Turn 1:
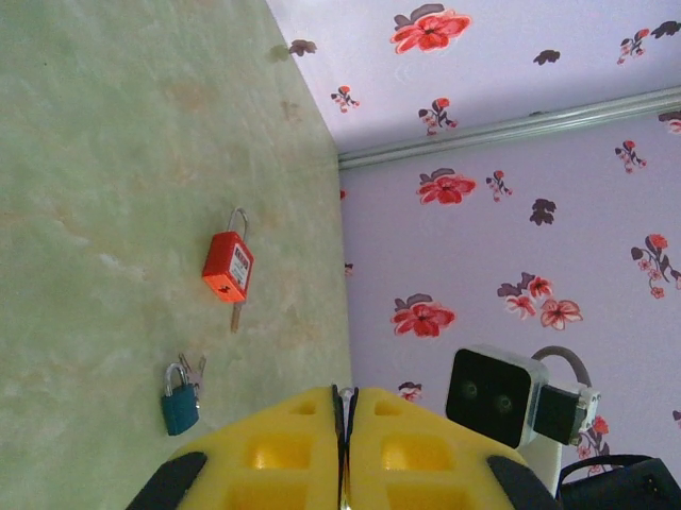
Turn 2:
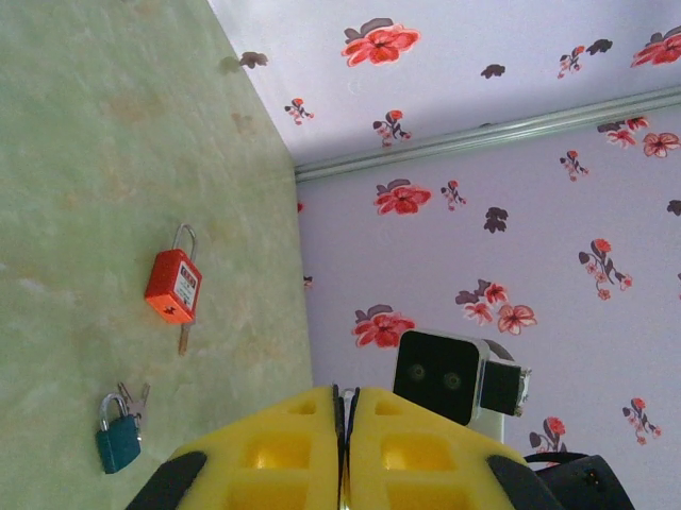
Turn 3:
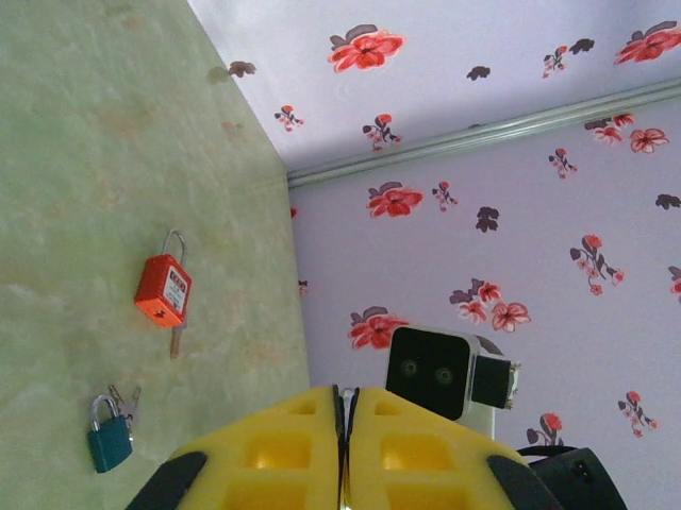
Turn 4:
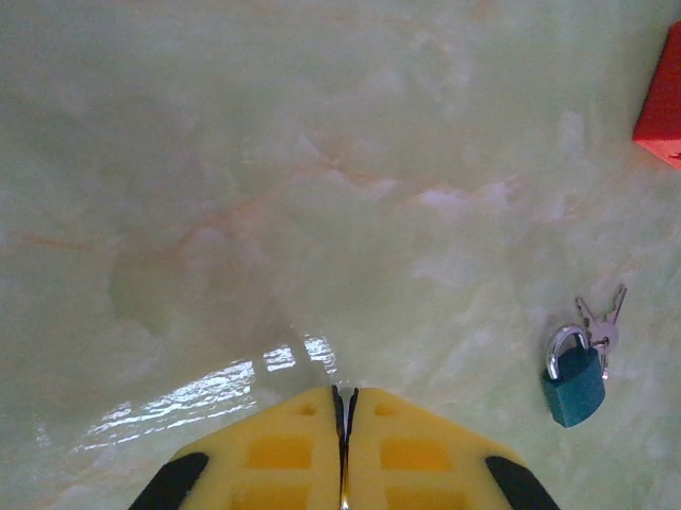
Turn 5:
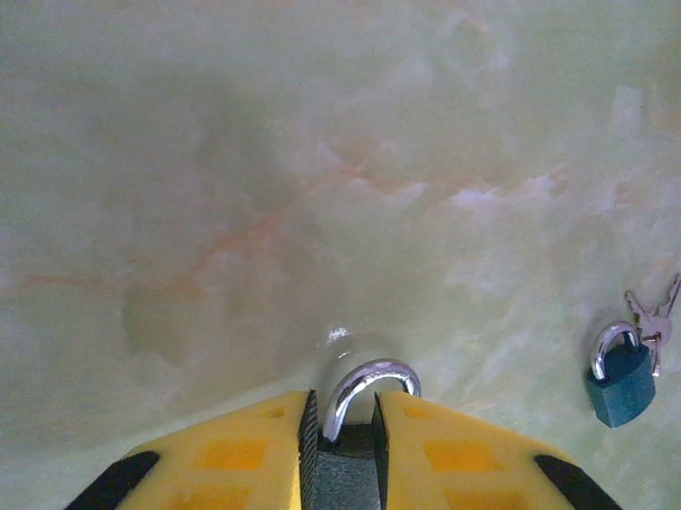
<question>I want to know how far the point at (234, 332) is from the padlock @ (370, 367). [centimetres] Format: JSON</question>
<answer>{"value_cm": 3.6}</answer>
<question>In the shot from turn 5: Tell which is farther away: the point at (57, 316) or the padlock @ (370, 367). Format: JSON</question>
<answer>{"value": "padlock @ (370, 367)"}</answer>
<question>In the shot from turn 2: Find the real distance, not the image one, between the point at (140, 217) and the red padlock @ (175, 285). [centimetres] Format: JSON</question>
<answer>{"value_cm": 5.9}</answer>
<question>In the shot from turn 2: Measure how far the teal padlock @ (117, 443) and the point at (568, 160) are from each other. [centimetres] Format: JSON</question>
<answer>{"value_cm": 89.2}</answer>
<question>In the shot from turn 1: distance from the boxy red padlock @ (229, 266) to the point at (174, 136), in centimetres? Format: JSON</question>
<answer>{"value_cm": 10.7}</answer>
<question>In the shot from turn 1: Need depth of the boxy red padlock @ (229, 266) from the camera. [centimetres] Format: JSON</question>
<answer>{"value_cm": 32.7}</answer>
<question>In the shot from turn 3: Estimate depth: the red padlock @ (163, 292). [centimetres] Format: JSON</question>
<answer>{"value_cm": 31.7}</answer>
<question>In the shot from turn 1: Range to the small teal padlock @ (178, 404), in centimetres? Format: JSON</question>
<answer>{"value_cm": 26.1}</answer>
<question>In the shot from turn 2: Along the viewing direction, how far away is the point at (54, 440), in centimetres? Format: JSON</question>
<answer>{"value_cm": 20.9}</answer>
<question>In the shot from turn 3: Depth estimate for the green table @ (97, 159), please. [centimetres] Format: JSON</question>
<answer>{"value_cm": 30.4}</answer>
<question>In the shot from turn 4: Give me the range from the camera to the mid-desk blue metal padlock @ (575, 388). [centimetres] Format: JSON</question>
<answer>{"value_cm": 16.0}</answer>
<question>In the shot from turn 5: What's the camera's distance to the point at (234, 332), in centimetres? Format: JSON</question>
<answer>{"value_cm": 9.6}</answer>
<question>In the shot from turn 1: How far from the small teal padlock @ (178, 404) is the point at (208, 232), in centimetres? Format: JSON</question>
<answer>{"value_cm": 13.9}</answer>
